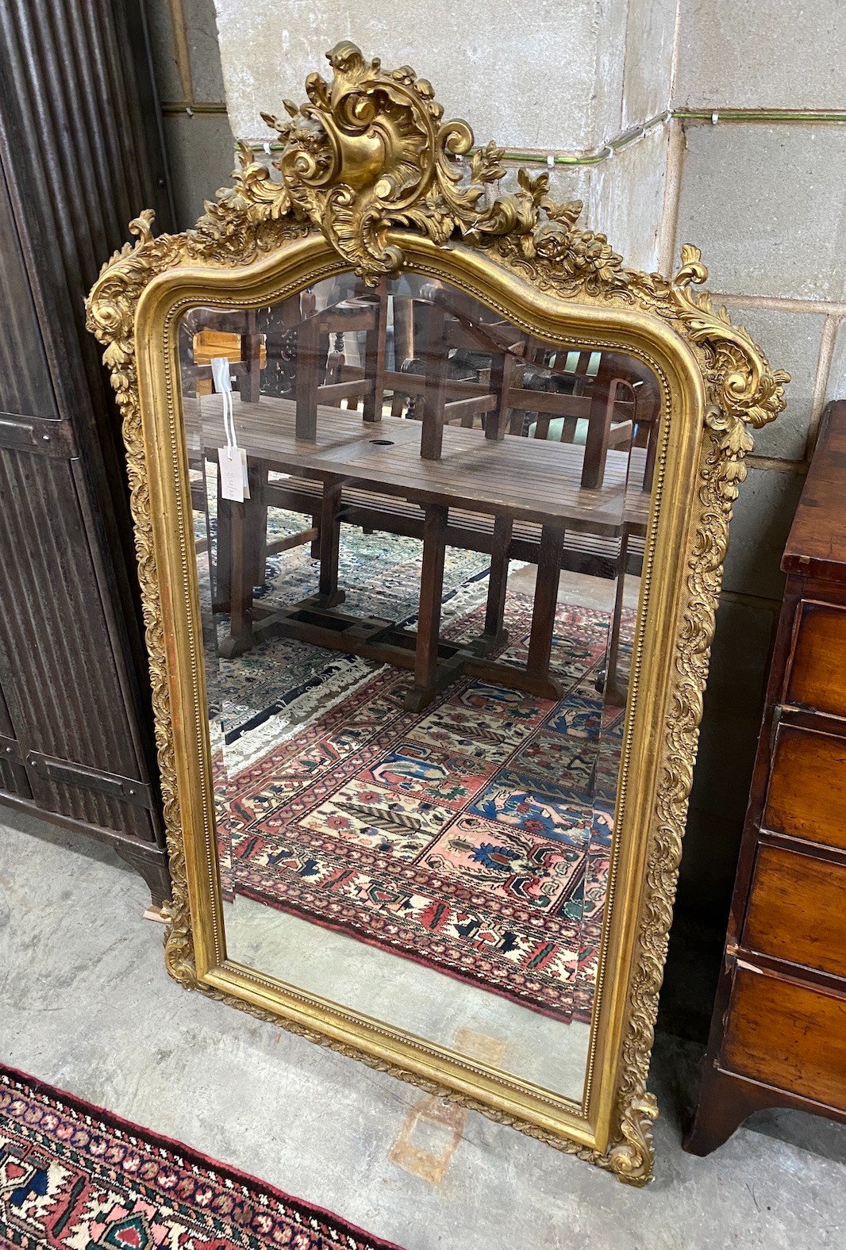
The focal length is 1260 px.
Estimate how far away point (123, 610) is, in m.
2.115
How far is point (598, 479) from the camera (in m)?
1.668
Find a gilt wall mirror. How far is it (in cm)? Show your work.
Location: (431, 603)
Edges: (343, 43), (483, 1110)
Size in pixels = sqrt((483 - 343)^2 + (1110 - 43)^2) = 1076 px
True size: about 156.5 cm
Depth = focal length * true size / size in pixels = 1260 * 156.5 / 1076 = 183.3 cm
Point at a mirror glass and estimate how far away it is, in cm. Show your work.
Location: (418, 655)
Edges: (387, 286), (455, 1049)
Size in pixels = sqrt((455 - 387)^2 + (1049 - 286)^2) = 766 px
True size: about 115.7 cm
Depth = focal length * true size / size in pixels = 1260 * 115.7 / 766 = 190.3 cm
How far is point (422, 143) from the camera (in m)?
1.498
